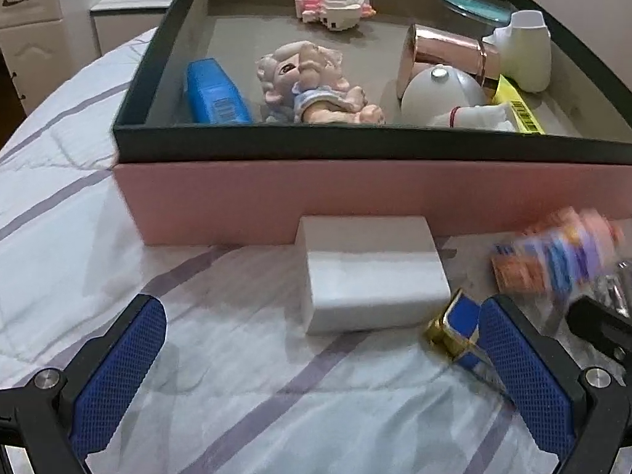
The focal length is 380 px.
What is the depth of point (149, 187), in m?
0.117
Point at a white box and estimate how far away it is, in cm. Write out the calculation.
Pixel: (371, 270)
Endpoints: (368, 216), (378, 329)
Size in pixels = √((378 − 368)² + (329 − 216)²) = 113 px
True size ≈ 4.0 cm
Depth = focal length × true size / size in pixels = 380 × 4.0 / 113 = 13.5 cm
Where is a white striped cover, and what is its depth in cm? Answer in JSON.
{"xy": [82, 227], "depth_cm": 13.7}
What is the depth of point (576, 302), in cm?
13.1
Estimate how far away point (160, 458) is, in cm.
8.7
